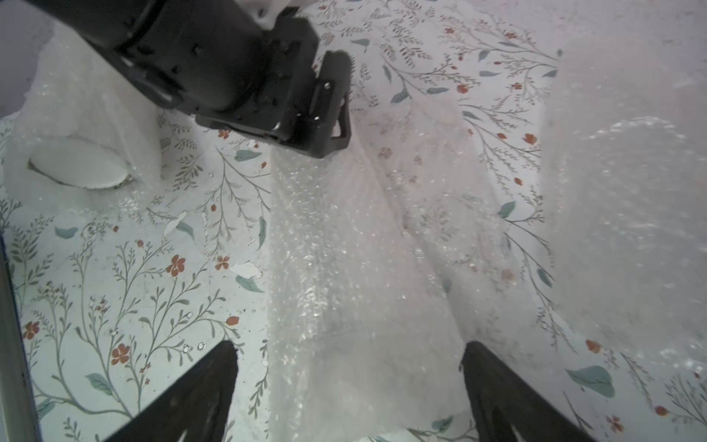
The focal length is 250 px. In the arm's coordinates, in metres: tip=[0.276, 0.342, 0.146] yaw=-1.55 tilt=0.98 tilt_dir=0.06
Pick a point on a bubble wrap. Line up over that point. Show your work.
Bubble wrap: pixel (624, 148)
Spot straight below the gripper: (359, 363)
Gap right in the image ≈ 0.218 m
Gap up in the image ≈ 0.142 m
Image right, in the arm's axes = (cos(yaw), sin(yaw)) = (cos(-1.55), sin(-1.55)) = (0.021, -1.000)
Image up, in the arm's axes = (-sin(yaw), cos(yaw)) = (1.000, 0.021)
Move = gap right × image right + gap up × image up = 0.218 × (0.021, -1.000) + 0.142 × (1.000, 0.021) = (0.147, -0.215) m
New position = tip + move = (0.276, 0.342) + (0.147, -0.215) = (0.423, 0.127) m
Distance to move = √(0.147² + (-0.215)²) = 0.260 m
Lined up before moving (within 0.02 m)? 0.260 ≥ 0.02, so no
